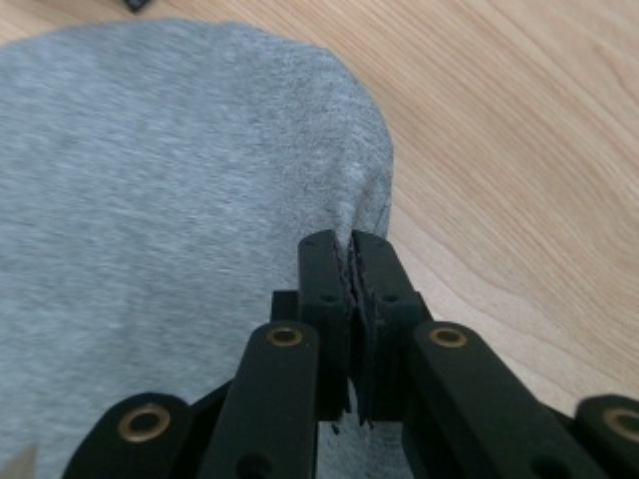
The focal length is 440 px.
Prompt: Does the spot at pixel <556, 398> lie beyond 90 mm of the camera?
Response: Yes.

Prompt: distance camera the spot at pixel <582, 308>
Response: Approx. 14.5 cm.

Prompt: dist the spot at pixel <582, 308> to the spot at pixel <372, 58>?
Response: Approx. 11.4 cm.

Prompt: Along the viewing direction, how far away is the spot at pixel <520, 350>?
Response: Approx. 14.2 cm.

